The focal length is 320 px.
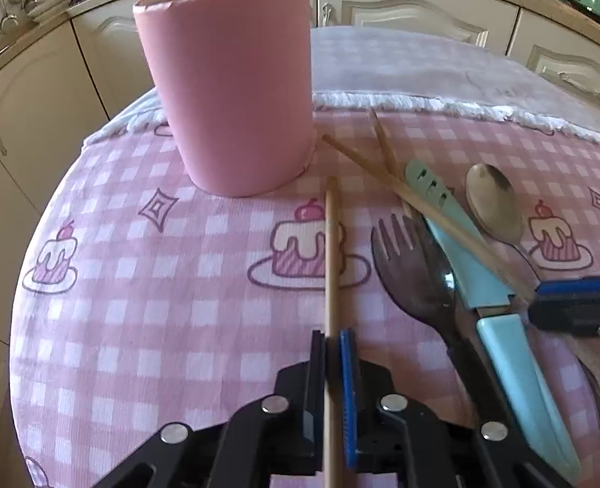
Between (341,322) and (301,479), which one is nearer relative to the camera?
(301,479)

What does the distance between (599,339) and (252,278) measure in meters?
0.185

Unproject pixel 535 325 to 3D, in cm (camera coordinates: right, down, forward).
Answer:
(10.3, 3.5, 11.2)

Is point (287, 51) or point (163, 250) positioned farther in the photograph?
point (163, 250)

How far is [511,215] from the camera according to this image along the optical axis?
15.3 cm

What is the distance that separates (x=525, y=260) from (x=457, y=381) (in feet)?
0.259

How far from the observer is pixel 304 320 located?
0.133 m

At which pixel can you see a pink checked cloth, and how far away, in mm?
(142,302), 141 mm

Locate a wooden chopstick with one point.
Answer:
(332, 249)

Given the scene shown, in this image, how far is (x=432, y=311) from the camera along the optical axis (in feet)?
0.409

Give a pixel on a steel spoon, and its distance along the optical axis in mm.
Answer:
(492,207), 153 mm

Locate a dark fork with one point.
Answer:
[410, 269]

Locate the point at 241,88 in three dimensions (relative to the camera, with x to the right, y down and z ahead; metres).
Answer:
(-0.026, -0.065, 0.125)

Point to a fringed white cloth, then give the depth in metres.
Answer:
(431, 75), 0.246 metres

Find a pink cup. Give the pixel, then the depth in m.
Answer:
(232, 91), 0.125 m

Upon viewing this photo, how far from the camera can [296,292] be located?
14.1cm

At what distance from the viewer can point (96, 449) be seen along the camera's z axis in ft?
0.329

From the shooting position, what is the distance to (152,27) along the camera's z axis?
0.325 ft

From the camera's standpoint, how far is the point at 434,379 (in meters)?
0.113

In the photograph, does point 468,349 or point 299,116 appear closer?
point 468,349

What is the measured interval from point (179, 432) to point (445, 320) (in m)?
0.108

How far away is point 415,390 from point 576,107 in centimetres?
35.8

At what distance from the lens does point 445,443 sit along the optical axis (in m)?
0.058
